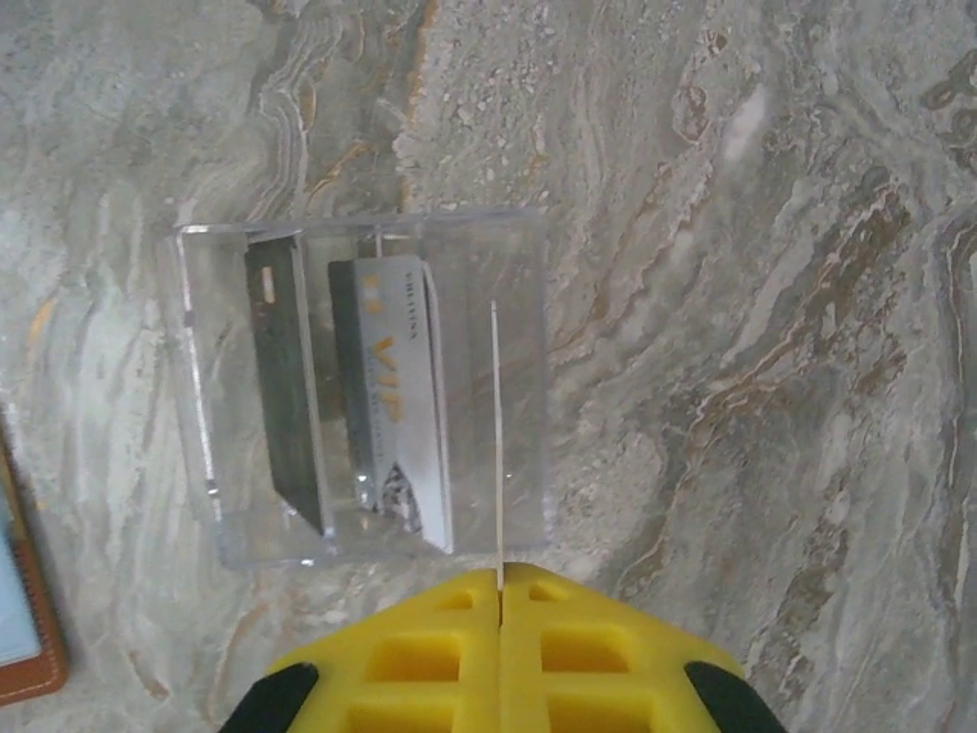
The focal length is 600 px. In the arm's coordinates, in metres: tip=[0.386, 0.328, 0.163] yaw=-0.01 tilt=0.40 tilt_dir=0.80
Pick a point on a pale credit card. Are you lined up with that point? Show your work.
Pale credit card: at (385, 298)
Spot straight below the gripper: (411, 442)
Gap right in the picture ≈ -0.005 m
Gap up in the picture ≈ 0.043 m
Picture right, in the arm's axes = (cos(yaw), sin(yaw)) = (cos(-0.01), sin(-0.01)) = (1.000, -0.010)
Picture up, in the arm's axes = (-sin(yaw), cos(yaw)) = (0.010, 1.000)
Move = gap right × picture right + gap up × picture up = -0.005 × (1.000, -0.010) + 0.043 × (0.010, 1.000) = (-0.005, 0.043) m
New position = tip + move = (0.386, 0.328) + (-0.005, 0.043) = (0.381, 0.371) m
Distance to move = √((-0.005)² + 0.043²) = 0.043 m
Lined up (within 0.02 m)? 0.043 ≥ 0.02, so no
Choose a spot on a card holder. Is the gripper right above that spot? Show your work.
Card holder: at (32, 678)
Spot straight below the gripper: (411, 442)
Gap right in the picture ≈ -0.132 m
Gap up in the picture ≈ -0.090 m
Picture right, in the arm's axes = (cos(yaw), sin(yaw)) = (cos(-0.01), sin(-0.01)) = (1.000, -0.010)
Picture up, in the arm's axes = (-sin(yaw), cos(yaw)) = (0.010, 1.000)
Move = gap right × picture right + gap up × picture up = -0.132 × (1.000, -0.010) + (-0.090) × (0.010, 1.000) = (-0.133, -0.089) m
New position = tip + move = (0.386, 0.328) + (-0.133, -0.089) = (0.253, 0.239) m
Distance to move = √((-0.133)² + (-0.089)²) = 0.160 m
Lined up (within 0.02 m)? 0.160 ≥ 0.02, so no
